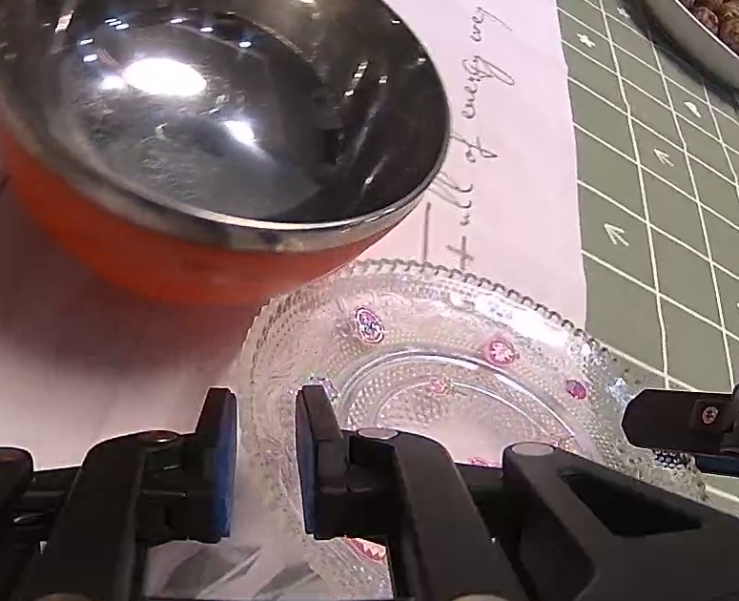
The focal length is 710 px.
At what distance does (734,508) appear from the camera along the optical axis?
0.882ft

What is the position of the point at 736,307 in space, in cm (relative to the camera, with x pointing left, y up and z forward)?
(-20.1, -0.8, 35.1)

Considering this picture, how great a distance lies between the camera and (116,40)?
189 millimetres

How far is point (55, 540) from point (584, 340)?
0.18m

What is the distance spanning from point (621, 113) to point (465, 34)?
4.47 inches

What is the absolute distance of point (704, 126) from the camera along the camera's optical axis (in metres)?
0.46

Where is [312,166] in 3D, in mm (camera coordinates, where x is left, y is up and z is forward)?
(17, 39, 206)

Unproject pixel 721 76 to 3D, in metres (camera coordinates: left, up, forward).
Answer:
(-0.294, 0.173, 0.511)

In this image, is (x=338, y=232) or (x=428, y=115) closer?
(x=338, y=232)

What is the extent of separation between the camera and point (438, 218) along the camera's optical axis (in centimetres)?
27.5

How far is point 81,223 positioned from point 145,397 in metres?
0.06

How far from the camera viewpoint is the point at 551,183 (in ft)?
1.07

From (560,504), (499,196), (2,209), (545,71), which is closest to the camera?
(560,504)

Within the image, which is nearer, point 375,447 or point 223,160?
point 375,447

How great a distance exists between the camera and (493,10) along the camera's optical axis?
404 mm

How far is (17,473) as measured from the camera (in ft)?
0.28

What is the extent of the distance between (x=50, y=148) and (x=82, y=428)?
7.6cm

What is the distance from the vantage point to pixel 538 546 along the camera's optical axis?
0.09m

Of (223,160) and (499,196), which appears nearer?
(223,160)

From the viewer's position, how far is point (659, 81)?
1.541 feet

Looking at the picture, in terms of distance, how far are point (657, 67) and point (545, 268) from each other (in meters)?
0.29

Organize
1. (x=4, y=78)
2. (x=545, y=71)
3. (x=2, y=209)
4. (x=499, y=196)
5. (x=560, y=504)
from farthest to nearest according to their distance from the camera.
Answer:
(x=545, y=71), (x=499, y=196), (x=2, y=209), (x=4, y=78), (x=560, y=504)

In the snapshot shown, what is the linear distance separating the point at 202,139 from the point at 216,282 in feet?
0.19
